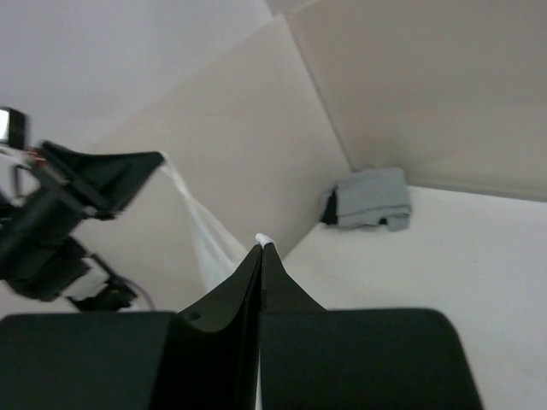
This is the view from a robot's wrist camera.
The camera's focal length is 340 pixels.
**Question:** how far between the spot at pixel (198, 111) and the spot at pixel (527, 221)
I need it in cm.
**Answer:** 76.8 centimetres

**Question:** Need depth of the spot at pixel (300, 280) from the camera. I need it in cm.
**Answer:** 87.7 centimetres

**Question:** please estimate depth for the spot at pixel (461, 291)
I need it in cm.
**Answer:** 63.4 centimetres

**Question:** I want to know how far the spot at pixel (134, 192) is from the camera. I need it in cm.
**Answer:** 37.1 centimetres

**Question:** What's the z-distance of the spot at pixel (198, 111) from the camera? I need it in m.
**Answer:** 0.827 metres

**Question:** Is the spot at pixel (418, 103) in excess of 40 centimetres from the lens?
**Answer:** yes

